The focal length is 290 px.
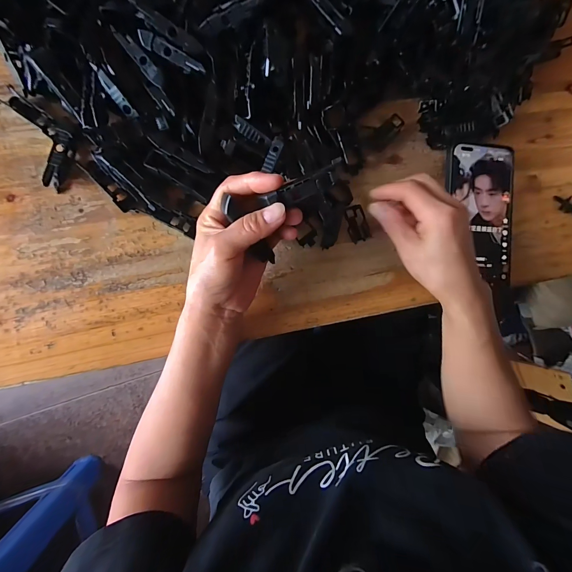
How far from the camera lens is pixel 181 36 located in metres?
0.26

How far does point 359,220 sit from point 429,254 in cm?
9.2

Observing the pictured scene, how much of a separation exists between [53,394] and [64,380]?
1.84 inches

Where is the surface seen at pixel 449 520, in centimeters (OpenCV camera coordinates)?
(10.6, 15.2, 19.0)

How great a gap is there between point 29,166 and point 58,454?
983mm

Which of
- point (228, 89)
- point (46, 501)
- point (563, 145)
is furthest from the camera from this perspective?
point (46, 501)

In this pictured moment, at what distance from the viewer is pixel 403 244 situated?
0.889 ft

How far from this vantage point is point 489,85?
310 millimetres

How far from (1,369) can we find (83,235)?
0.14 meters

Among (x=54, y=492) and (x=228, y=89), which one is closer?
(x=228, y=89)

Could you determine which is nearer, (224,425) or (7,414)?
(224,425)

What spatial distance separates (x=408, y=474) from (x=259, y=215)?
0.746 ft

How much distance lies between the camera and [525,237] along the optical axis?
362 mm

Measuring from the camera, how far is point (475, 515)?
18.7 cm

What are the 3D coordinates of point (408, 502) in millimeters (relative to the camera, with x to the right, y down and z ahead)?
(86, 152, 206)

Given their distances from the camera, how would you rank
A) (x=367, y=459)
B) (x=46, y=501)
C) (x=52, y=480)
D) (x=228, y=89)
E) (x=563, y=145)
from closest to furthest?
(x=367, y=459) → (x=228, y=89) → (x=563, y=145) → (x=46, y=501) → (x=52, y=480)

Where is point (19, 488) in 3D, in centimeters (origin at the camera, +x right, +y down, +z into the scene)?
(-76.2, 57.9, 83.6)

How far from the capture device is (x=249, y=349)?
1.261ft

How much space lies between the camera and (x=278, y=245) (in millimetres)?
312

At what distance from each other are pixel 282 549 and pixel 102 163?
342 mm

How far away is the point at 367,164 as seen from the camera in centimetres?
32.8

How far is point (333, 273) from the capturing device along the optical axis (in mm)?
316
